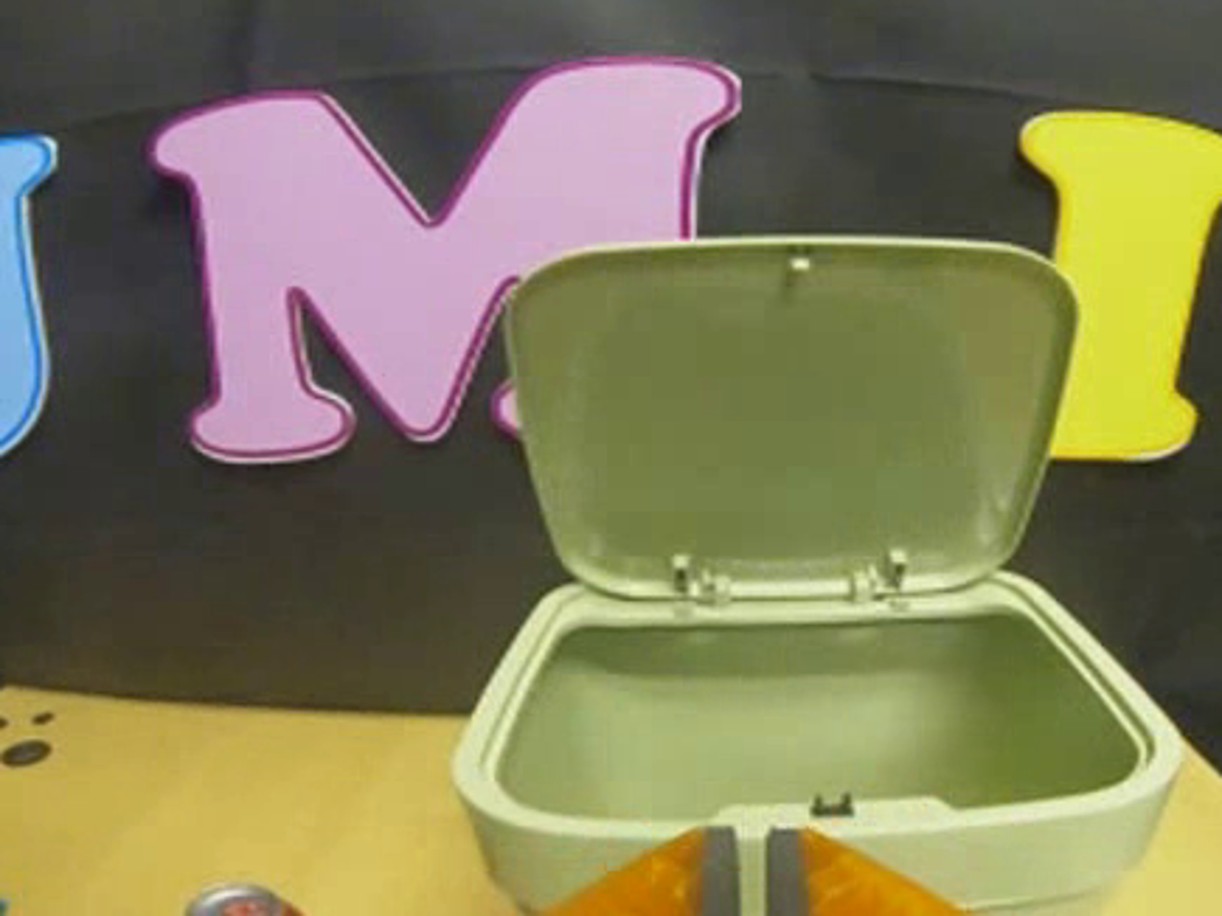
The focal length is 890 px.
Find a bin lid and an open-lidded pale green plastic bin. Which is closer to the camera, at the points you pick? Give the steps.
Bin lid: at (785, 386), depth ~ 35.0 cm
Open-lidded pale green plastic bin: at (799, 653), depth ~ 39.8 cm
Compare the depths: 35.0 < 39.8
Answer: bin lid
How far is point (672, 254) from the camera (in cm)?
32.3
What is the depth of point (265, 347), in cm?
49.9
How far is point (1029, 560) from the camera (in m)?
0.650
